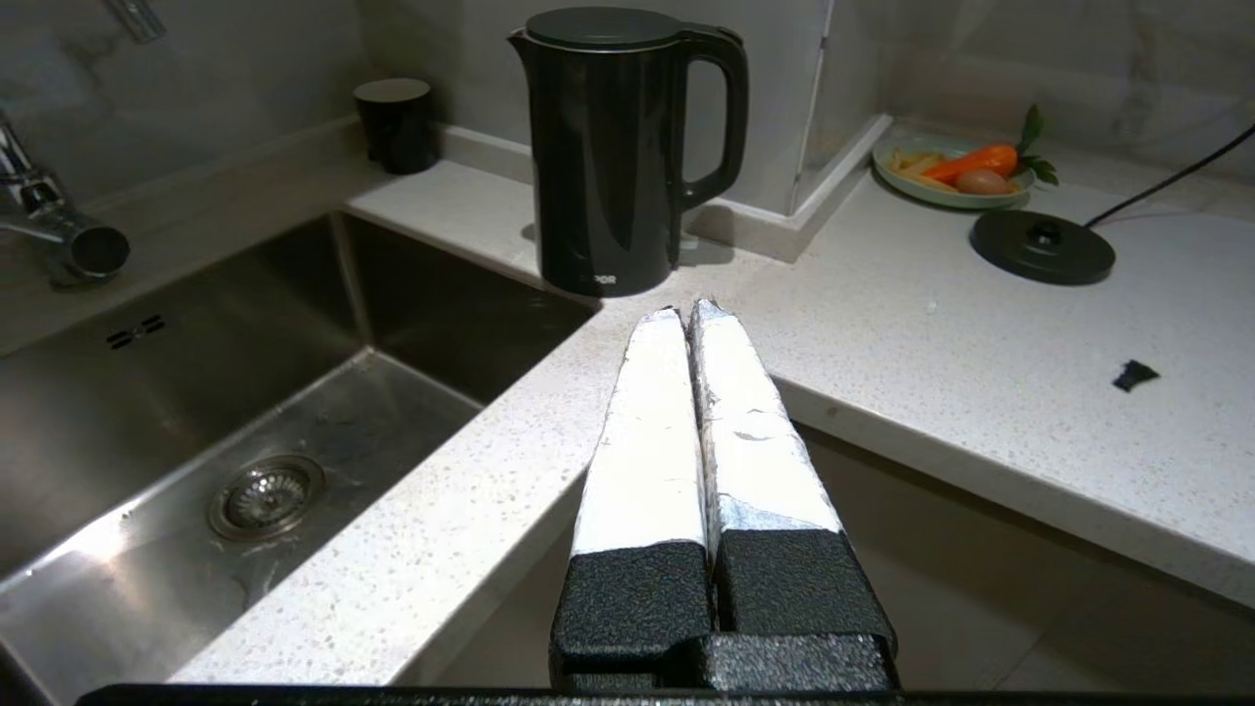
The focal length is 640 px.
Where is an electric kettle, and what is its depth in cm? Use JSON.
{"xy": [618, 147], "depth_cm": 50.9}
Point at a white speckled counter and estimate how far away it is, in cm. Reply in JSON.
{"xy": [882, 344], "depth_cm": 56.0}
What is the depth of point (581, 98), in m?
0.481
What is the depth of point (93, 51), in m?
0.561
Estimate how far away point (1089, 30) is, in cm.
73.6
